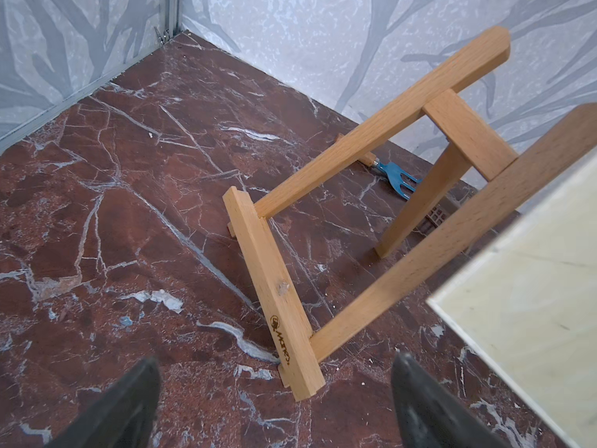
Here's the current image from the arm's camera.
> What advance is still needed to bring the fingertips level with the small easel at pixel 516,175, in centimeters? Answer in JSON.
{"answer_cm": 7.7}
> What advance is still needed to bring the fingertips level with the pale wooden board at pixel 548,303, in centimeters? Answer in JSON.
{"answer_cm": 1.2}
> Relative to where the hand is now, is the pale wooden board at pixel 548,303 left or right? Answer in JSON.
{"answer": "right"}
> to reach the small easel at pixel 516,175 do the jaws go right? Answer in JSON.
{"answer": true}
